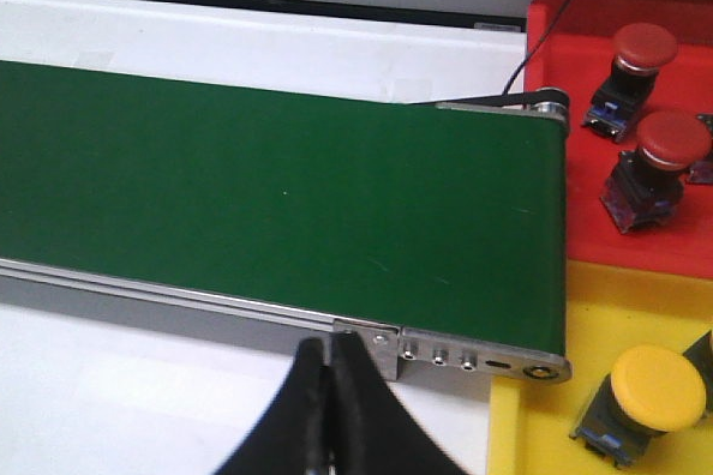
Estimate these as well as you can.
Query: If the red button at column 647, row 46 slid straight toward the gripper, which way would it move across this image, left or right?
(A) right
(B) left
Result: B
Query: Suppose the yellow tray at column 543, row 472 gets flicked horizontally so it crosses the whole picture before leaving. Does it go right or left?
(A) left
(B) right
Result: A
